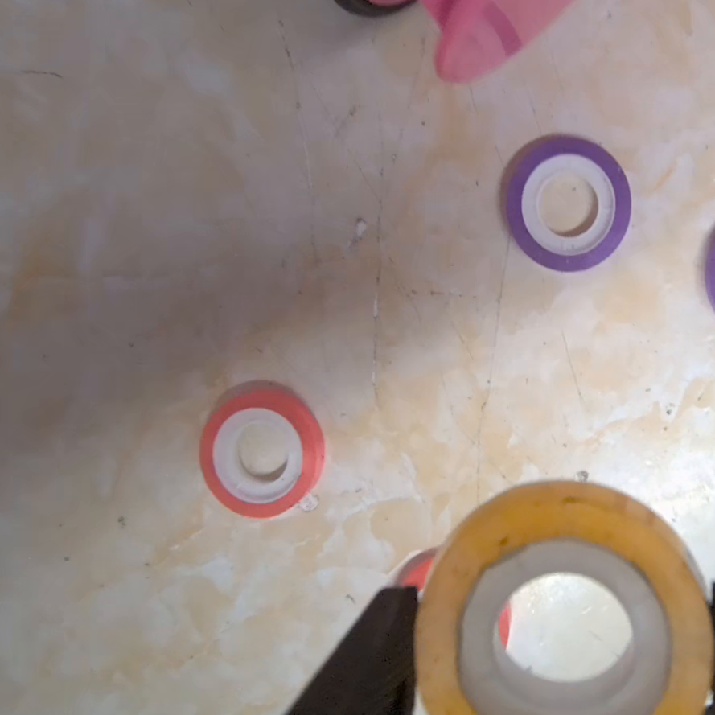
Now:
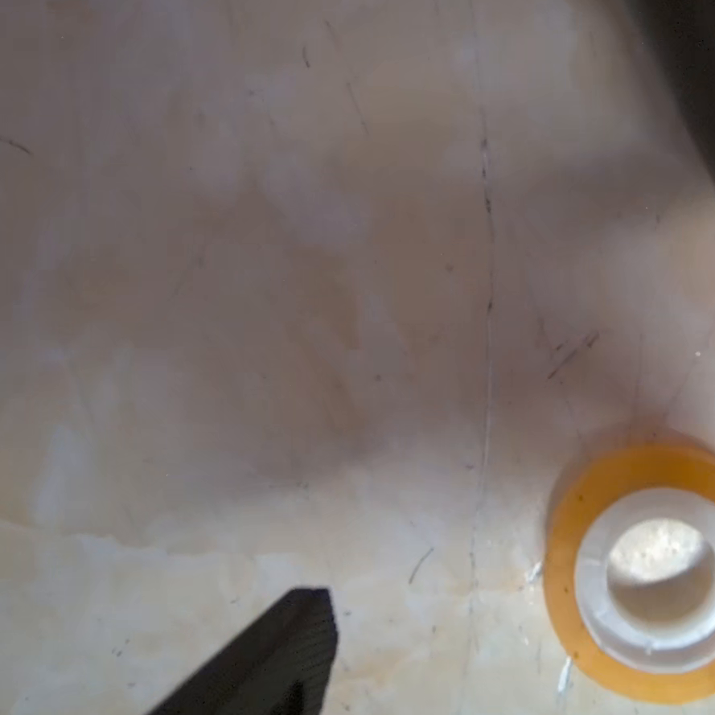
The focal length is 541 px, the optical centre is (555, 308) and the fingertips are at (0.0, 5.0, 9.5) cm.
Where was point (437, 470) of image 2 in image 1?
[286, 198]
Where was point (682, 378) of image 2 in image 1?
[402, 121]
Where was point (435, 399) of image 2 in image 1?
[279, 160]
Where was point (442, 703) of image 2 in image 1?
[312, 336]
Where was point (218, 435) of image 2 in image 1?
[170, 205]
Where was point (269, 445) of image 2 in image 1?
[197, 206]
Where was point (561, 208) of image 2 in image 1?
[323, 46]
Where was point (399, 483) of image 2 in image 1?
[268, 211]
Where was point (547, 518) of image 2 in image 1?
[349, 212]
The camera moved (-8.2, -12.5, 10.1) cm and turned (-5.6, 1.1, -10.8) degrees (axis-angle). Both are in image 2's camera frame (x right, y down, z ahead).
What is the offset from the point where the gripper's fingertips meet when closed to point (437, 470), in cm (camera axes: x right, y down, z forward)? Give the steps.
Match in image 1: (286, 198)
Lens distortion: small
Corrected for the turn = (286, 198) rotated by (5.6, -1.1, 10.8) degrees = (296, 89)
Parallax in y = 89 − 470 = -381 px
Pixels from centre = 89 − 308 = -219 px
Depth = (focal length × move down − pixels from centre × move ahead) / parallax = (541 × (-12.5) − (-219) × 10.1) / (-381) = (-6762.5 − (-2211.9)) / (-381) = -4550.6 / (-381) = 11.9 cm
Right of the camera ≈ -2.6 cm
Down from the camera ≈ 3.3 cm
From the fingertips = (right, down, depth) − fingertips = (-2.6, 3.3, 11.9) − (0.0, 5.0, 9.5) = (-2.6, -1.7, 2.4) cm
If I closed now, would that point be between the fingertips? no
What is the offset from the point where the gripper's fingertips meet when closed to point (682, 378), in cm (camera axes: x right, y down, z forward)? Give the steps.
Match in image 1: (402, 121)
Lens distortion: small
Corrected for the turn = (402, 121) rotated by (5.6, -1.1, 10.8) degrees = (429, 31)
Parallax in y = 31 − 378 = -347 px
Pixels from centre = 31 − 308 = -277 px
Depth = (focal length × move down − pixels from centre × move ahead) / parallax = (541 × (-12.5) − (-277) × 10.1) / (-347) = (-6762.5 − (-2797.7)) / (-347) = -3964.8 / (-347) = 11.4 cm
Right of the camera = (x − centre x) × depth / focal length = (682 − 555) × 11.4 / 541 = 2.7 cm
Down from the camera = (y − centre y) × depth / focal length = (378 − 308) × 11.4 / 541 = 1.5 cm
From the fingertips = (right, down, depth) − fingertips = (2.7, 1.5, 11.4) − (0.0, 5.0, 9.5) = (2.7, -3.5, 1.9) cm
If I closed now, would that point be between the fingertips? no
